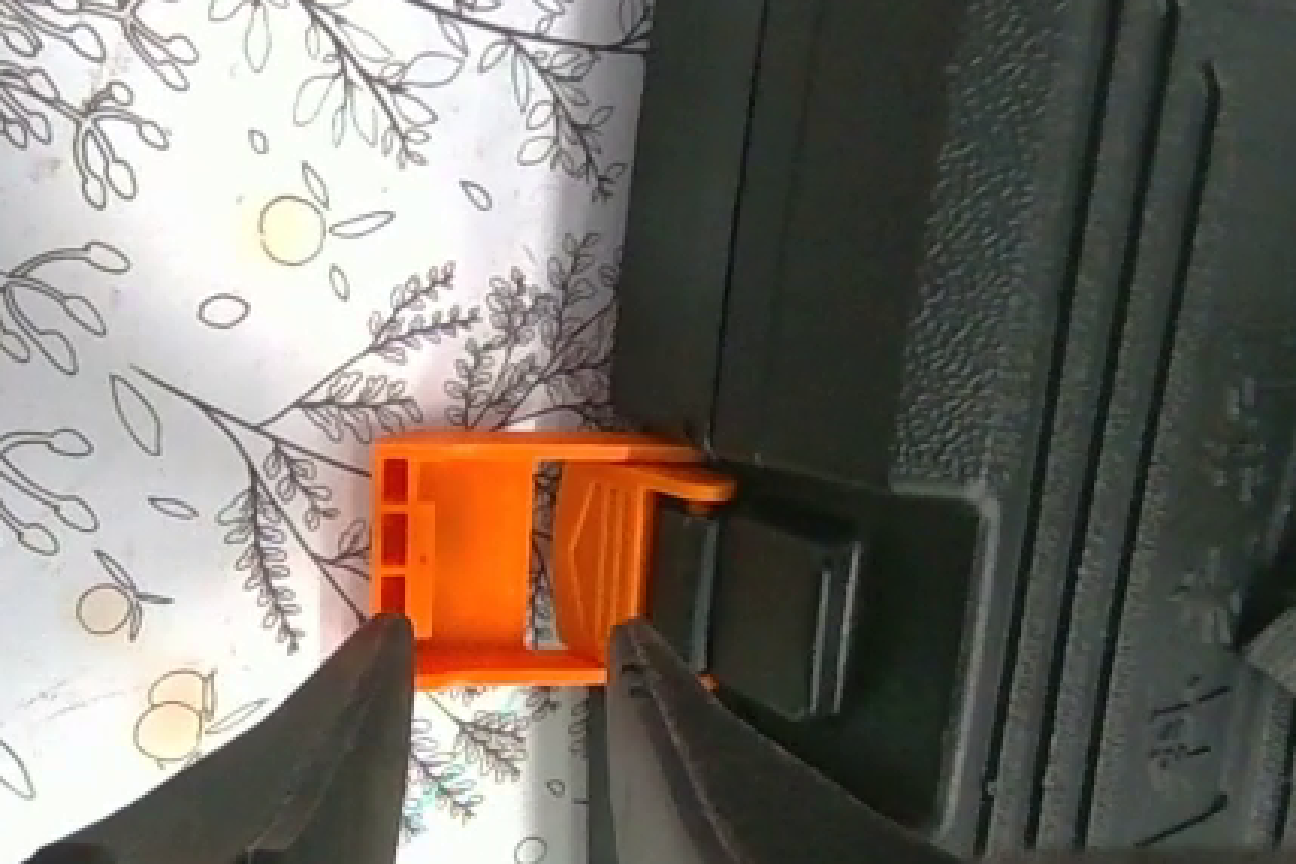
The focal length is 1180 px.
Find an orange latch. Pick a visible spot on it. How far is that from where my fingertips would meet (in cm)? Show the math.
Where the fingertips would meet: pixel (503, 643), depth ≈ 14.9 cm
Orange latch: pixel (454, 487), depth ≈ 16.8 cm
Forward = object depth - fingertip depth = 16.8 - 14.9 = 1.9 cm
Right of the fingertips ≈ -0.7 cm
Down from the fingertips ≈ -2.0 cm
Total distance = √(forward² + right² + down²) = √(1.9² + (-0.7)² + (-2.0)²) = 2.8 cm
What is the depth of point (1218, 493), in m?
0.165
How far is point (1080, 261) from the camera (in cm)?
13.2
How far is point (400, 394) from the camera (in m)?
0.165
